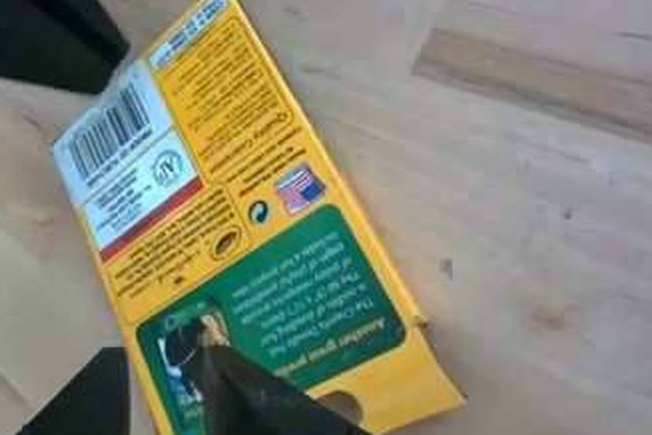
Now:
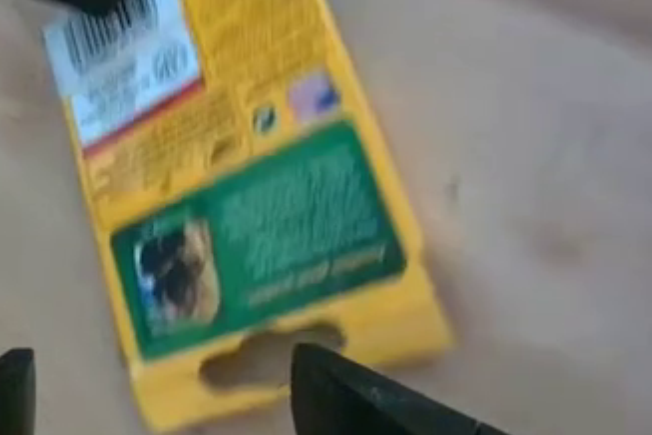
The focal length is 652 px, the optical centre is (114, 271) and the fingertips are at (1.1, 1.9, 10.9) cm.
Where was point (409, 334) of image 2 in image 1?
[419, 397]
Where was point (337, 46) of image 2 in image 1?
[316, 143]
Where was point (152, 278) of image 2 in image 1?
[178, 365]
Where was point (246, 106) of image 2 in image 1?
[240, 202]
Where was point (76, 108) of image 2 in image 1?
[89, 215]
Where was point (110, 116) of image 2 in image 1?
[121, 220]
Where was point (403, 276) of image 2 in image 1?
[404, 344]
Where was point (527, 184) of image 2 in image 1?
[511, 256]
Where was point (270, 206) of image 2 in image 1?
[275, 290]
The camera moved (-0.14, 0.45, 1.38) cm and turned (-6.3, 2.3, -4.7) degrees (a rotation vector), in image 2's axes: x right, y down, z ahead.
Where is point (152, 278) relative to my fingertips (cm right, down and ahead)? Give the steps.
In image 1: (178, 365)
Lens distortion: small
Corrected for the turn = (178, 365) rotated by (6.3, -2.3, 4.7) degrees = (146, 296)
Shift in y = 296 - 278 = 18 px
Pixels from centre = 296 - 271 = 25 px
Depth = (focal length * move down - pixels from centre * move ahead) / shift = (652 * 0.45 - 25 * 1.38) / 18 = (293.4 - 34.5) / 18 = 258.9 / 18 = 14.4 cm
Right of the camera = (x - centre x) * depth / focal length = (152 - 114) * 14.4 / 652 = 0.8 cm
Down from the camera = (y - centre y) * depth / focal length = (278 - 271) * 14.4 / 652 = 0.2 cm
From the fingertips = (right, down, depth) - fingertips = (0.8, 0.2, 14.4) - (1.1, 1.9, 10.9) = (-0.3, -1.7, 3.5) cm
Between the fingers? no
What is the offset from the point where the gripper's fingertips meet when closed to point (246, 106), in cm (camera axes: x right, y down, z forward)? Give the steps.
In image 1: (240, 202)
Lens distortion: small
Corrected for the turn = (240, 202) rotated by (6.3, -2.3, 4.7) degrees = (223, 139)
Shift in y = 139 - 106 = 33 px
Pixels from centre = 139 - 271 = -132 px
Depth = (focal length * move down - pixels from centre * move ahead) / shift = (652 * 0.45 - (-132) * 1.38) / 33 = (293.4 - (-182.16)) / 33 = 475.56 / 33 = 14.4 cm
Right of the camera = (x - centre x) * depth / focal length = (246 - 114) * 14.4 / 652 = 2.9 cm
Down from the camera = (y - centre y) * depth / focal length = (106 - 271) * 14.4 / 652 = -3.6 cm
From the fingertips = (right, down, depth) - fingertips = (2.9, -3.6, 14.4) - (1.1, 1.9, 10.9) = (1.8, -5.5, 3.5) cm
Between the fingers? no
